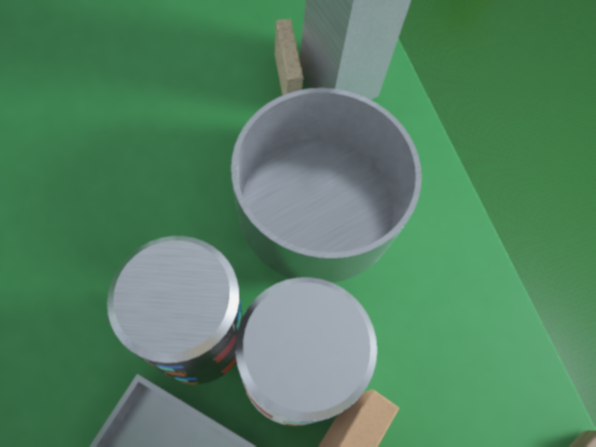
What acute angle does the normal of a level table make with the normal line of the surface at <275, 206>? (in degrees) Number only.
0
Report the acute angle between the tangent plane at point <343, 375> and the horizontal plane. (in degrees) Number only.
0
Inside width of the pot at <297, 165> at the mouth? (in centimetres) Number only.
12.3
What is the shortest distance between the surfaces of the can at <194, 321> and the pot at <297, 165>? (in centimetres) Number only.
3.8
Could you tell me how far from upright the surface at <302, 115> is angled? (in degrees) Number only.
1
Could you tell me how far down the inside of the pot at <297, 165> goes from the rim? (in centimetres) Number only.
6.3
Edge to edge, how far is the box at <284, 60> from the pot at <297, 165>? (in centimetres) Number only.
2.8
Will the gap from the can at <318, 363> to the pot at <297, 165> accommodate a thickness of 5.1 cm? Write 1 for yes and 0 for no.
0
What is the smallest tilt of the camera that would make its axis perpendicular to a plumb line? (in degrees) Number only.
68
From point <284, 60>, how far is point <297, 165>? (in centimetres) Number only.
8.4
